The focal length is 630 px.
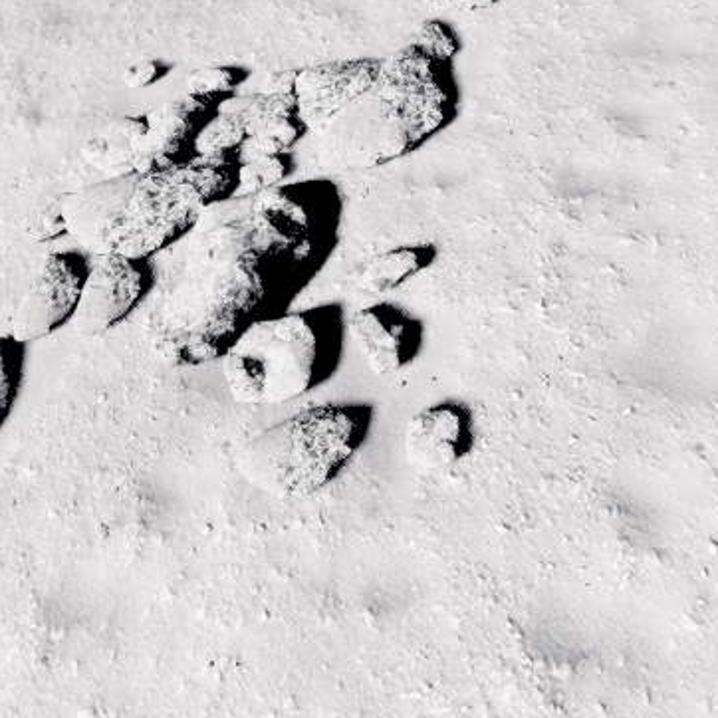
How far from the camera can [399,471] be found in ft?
18.5

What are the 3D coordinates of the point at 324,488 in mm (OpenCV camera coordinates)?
(-262, 1122, 5796)

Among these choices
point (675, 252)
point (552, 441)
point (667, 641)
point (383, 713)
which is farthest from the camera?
point (675, 252)

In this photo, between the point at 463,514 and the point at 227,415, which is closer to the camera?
the point at 463,514

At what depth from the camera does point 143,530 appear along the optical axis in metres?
6.17

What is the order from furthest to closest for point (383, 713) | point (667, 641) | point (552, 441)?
point (552, 441) → point (383, 713) → point (667, 641)

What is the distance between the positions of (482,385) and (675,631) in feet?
7.94

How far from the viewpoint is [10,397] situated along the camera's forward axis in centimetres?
730

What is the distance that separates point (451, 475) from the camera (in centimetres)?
548

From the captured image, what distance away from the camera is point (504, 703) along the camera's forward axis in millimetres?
4676

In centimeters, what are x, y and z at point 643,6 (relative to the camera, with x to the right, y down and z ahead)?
(360, -446, 730)

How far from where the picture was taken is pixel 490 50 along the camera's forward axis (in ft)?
25.1

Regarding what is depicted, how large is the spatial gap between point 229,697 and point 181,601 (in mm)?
878

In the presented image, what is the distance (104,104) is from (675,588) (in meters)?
9.23

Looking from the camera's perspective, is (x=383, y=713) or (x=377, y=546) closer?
(x=383, y=713)

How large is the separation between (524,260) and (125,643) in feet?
16.0

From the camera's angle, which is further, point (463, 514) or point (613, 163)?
point (613, 163)

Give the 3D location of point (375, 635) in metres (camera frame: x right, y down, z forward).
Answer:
(0.17, 2.13, 5.15)

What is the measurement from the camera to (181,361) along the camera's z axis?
21.1 feet

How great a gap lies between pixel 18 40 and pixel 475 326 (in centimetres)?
940

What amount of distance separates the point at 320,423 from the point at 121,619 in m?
2.29

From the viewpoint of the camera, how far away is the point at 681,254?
567cm

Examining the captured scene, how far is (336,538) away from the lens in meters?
5.58
